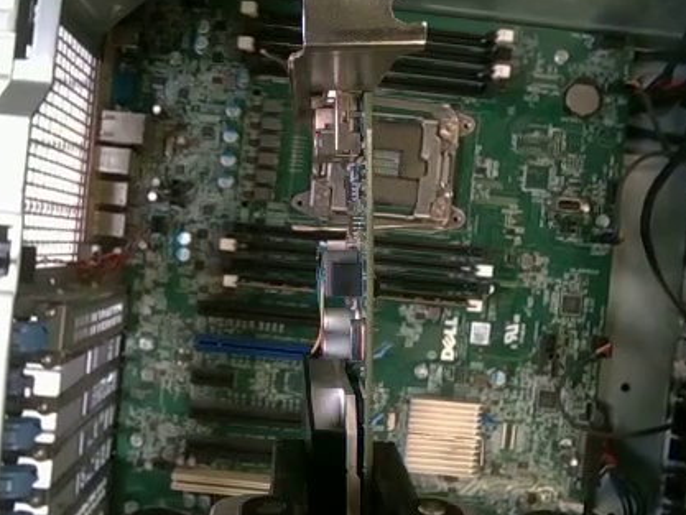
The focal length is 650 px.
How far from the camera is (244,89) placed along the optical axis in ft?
1.241

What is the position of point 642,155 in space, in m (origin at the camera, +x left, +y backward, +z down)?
(-0.181, -0.408, -0.062)

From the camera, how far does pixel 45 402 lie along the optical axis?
26.6 cm

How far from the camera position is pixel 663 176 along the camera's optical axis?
359mm

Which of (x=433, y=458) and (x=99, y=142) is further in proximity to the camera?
(x=433, y=458)

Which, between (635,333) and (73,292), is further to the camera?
(635,333)

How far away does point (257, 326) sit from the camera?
0.380 metres

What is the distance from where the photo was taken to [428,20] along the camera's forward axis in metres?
0.386

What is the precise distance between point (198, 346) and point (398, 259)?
0.128m

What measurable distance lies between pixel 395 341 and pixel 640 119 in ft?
0.657

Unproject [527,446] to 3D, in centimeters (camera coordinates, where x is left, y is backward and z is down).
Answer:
(-11.0, -39.9, 11.4)

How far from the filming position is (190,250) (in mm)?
376

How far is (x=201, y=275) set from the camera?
0.377 meters

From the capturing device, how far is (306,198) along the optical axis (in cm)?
38.1

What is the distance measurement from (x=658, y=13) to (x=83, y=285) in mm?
340

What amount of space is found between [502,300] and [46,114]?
270 mm

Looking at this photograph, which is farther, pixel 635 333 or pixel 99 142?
pixel 635 333

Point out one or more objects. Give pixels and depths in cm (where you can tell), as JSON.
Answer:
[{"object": "silver end bracket", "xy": [343, 15]}, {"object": "processor socket", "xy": [407, 163], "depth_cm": 38.5}]
